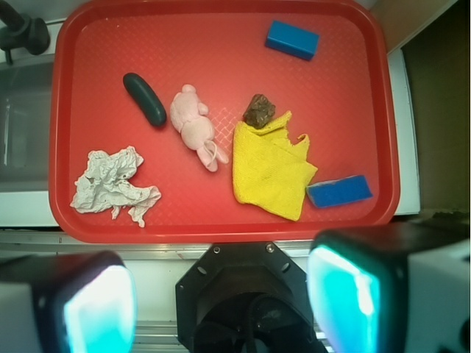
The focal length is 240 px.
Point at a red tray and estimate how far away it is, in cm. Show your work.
Position in the image: (204, 43)
Edges: (51, 121), (394, 121)
Span in the image = 394 - 51 = 343 px
True span: about 42.8 cm
Distance from the camera = focal length * true span / span in the image = 240 * 42.8 / 343 = 29.9 cm
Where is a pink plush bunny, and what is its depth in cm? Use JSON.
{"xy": [195, 128], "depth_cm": 27.1}
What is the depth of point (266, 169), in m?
0.29
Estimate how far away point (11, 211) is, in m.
0.30
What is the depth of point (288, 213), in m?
0.29
